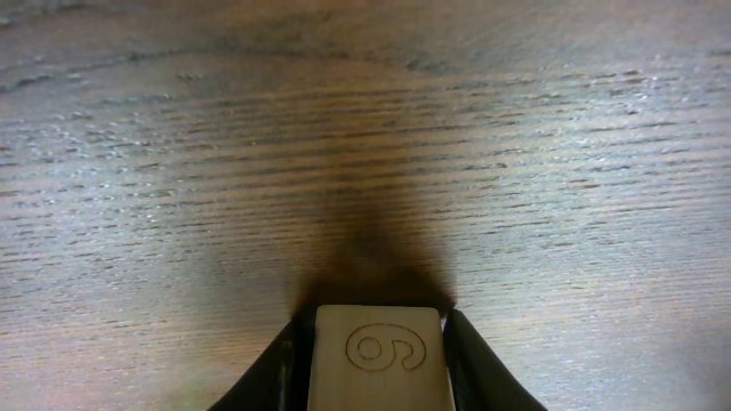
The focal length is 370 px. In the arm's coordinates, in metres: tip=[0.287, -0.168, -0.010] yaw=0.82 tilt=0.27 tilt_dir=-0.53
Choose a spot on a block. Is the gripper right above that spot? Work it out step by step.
Block: pixel (377, 357)
Going straight down, the gripper lands at: (362, 325)
Gap right in the image ≈ 0.003 m
Gap up in the image ≈ 0.012 m (as if seen from straight overhead; perspective puts the point's pixel below the landing spot)
Image right, in the arm's axes = (cos(yaw), sin(yaw)) = (cos(0.82), sin(0.82)) = (0.682, 0.731)
Image up, in the arm's axes = (-sin(yaw), cos(yaw)) = (-0.731, 0.682)
Move = gap right · image right + gap up · image up = 0.003 · (0.682, 0.731) + 0.012 · (-0.731, 0.682) = (-0.007, 0.010) m
Target = tip + move = (0.287, -0.168) + (-0.007, 0.010) = (0.280, -0.158) m
Length of the move = √((-0.007)² + 0.010²) = 0.012 m
Lined up (within 0.02 m)? 0.012 < 0.02, so yes
